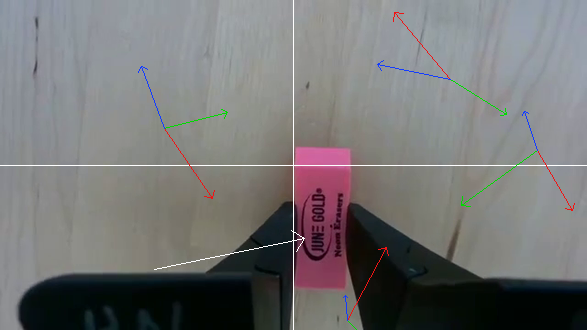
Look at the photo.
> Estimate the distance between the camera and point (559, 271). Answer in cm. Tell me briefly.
10.2 cm from the camera.
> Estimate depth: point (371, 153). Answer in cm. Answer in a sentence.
It's about 10.1 cm away.
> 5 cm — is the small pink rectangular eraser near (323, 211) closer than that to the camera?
No.
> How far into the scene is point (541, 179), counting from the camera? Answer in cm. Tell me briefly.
Approximately 10.0 cm.
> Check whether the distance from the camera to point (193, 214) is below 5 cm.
No.
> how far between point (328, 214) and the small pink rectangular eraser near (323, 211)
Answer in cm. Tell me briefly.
roughly 0.2 cm
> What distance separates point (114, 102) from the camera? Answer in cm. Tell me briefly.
10.2 cm.
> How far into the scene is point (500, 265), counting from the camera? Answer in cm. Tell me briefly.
Looks like 10.2 cm.
